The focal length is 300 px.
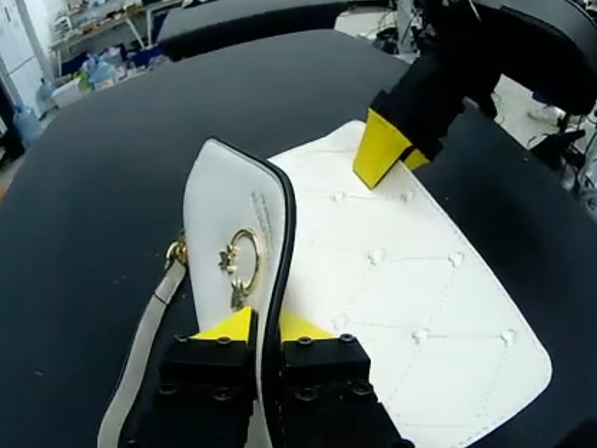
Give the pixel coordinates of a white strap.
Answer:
(143, 351)

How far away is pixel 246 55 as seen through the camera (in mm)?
505

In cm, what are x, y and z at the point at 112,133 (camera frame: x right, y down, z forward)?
(-26.7, -12.9, 36.5)

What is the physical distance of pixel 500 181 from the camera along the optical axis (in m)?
0.233

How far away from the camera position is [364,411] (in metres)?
0.066

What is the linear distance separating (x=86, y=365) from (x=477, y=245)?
29.0 cm

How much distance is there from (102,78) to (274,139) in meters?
3.703

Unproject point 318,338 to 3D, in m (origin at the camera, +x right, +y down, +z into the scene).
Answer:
(0.007, 0.038, 0.095)

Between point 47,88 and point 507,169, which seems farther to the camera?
point 47,88

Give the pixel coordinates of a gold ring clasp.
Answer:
(239, 256)

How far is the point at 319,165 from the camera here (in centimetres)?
18.6

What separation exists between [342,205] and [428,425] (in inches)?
4.74

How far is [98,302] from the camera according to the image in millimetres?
189

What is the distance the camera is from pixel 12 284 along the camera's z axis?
20.0cm

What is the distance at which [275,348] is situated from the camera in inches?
4.00

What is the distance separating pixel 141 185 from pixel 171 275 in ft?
0.427

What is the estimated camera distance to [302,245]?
15.8cm

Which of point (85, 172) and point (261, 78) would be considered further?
point (261, 78)

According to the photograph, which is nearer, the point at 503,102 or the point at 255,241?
the point at 255,241
